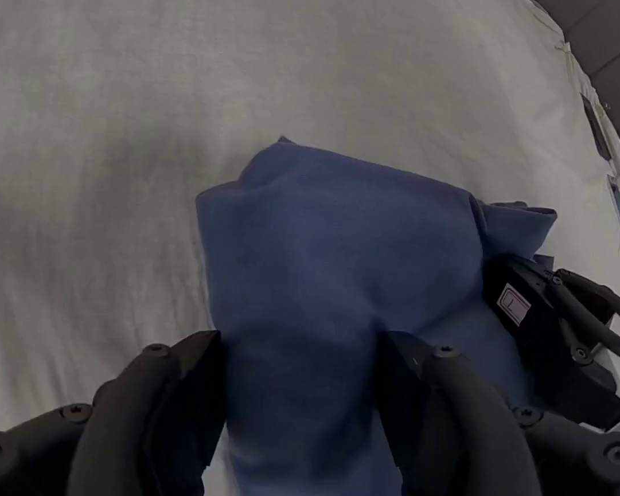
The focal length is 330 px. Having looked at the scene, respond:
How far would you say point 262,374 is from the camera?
0.11 meters

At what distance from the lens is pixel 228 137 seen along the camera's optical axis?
0.493ft

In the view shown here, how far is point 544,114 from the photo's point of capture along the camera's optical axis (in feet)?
1.18

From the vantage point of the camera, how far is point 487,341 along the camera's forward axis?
7.01 inches

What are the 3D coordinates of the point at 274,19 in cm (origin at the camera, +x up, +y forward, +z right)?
(15.6, 18.5, -2.5)

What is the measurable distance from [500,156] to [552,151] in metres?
0.16

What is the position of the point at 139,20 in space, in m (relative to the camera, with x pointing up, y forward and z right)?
(0.129, 0.140, -0.102)

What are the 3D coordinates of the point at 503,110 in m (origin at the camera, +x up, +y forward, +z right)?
(0.143, 0.296, 0.217)

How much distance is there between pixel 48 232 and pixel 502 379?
24.3 cm

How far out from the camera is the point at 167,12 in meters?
0.15

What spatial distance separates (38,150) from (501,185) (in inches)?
12.61

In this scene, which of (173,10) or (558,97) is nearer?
(173,10)

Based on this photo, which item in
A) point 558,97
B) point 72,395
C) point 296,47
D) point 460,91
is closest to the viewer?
point 72,395

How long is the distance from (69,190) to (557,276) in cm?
25.9

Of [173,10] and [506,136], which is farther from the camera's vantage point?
[506,136]

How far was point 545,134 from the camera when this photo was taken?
0.34 metres

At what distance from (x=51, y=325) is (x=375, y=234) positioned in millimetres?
142

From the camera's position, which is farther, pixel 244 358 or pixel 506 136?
pixel 506 136

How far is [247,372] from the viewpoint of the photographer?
114mm

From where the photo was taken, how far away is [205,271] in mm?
131

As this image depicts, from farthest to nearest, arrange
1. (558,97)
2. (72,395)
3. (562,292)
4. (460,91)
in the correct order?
(558,97) > (460,91) > (562,292) > (72,395)

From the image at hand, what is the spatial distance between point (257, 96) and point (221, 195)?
0.231ft

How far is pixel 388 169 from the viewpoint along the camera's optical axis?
0.505 ft
